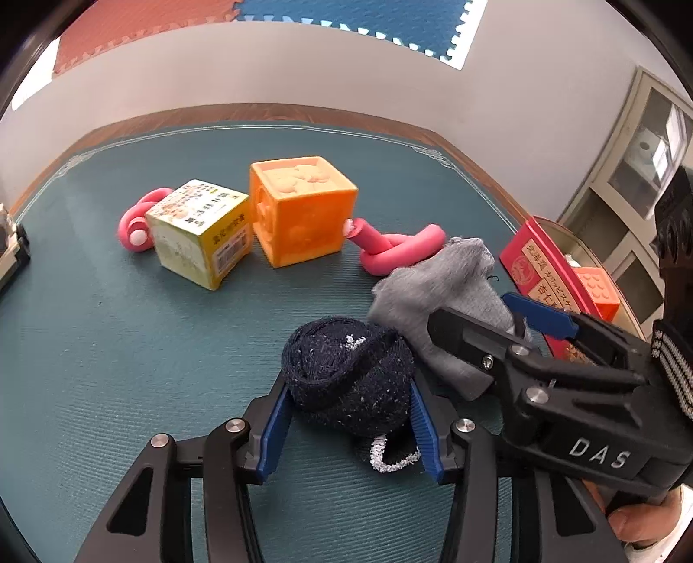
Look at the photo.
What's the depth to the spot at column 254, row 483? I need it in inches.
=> Looks like 2.4 inches.
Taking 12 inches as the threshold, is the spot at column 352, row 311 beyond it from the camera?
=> nope
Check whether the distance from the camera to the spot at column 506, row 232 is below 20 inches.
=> yep
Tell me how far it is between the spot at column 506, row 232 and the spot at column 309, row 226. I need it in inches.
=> It comes to 11.1 inches.
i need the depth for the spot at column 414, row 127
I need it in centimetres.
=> 58.0 centimetres from the camera.
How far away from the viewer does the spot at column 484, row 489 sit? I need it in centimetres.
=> Roughly 4.8 centimetres.
